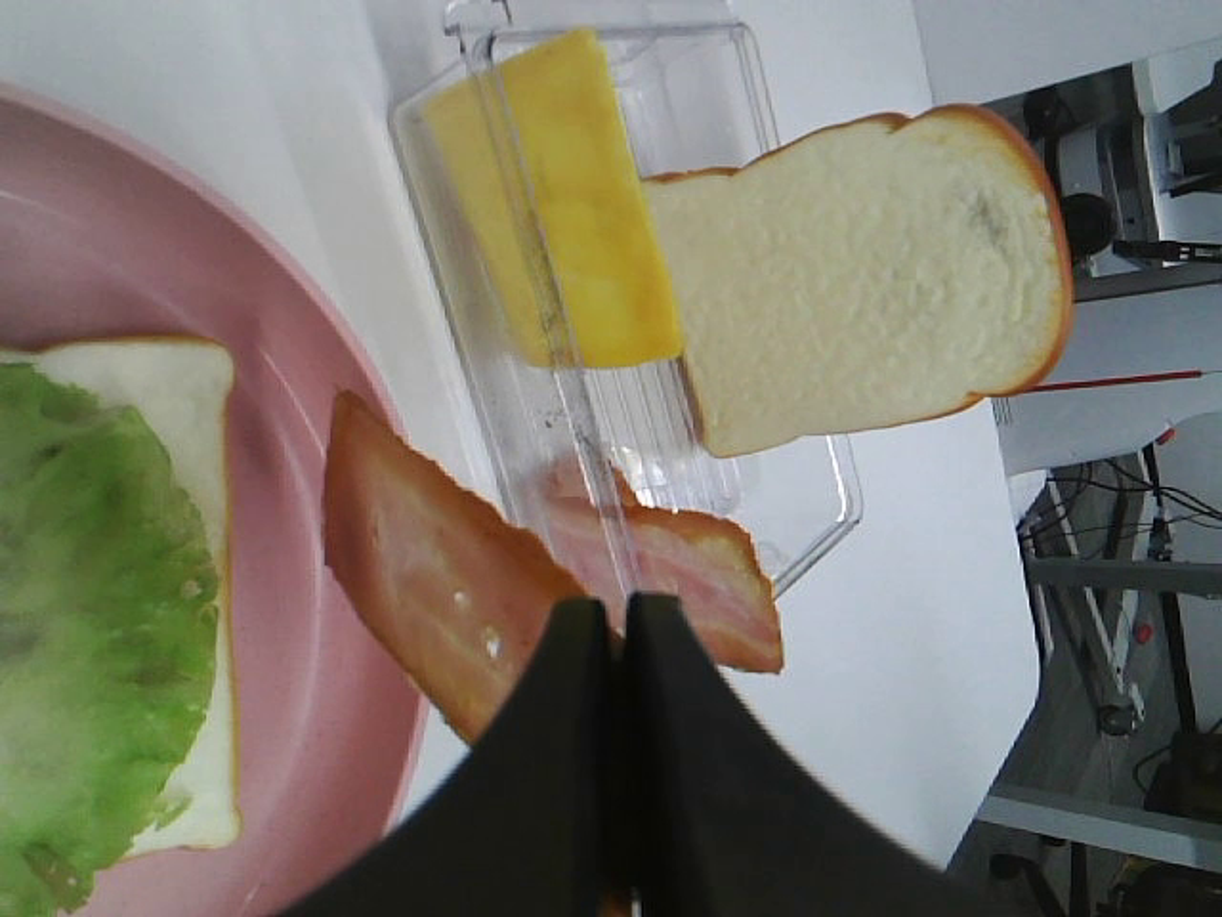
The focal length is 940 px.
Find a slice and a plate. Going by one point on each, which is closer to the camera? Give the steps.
Slice: at (871, 277), depth ≈ 31.4 cm
Plate: at (117, 243), depth ≈ 20.0 cm
Compare the depths: 20.0 < 31.4
Answer: plate
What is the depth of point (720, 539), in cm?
23.7
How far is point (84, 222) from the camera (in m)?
0.196
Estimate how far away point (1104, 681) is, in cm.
329.4
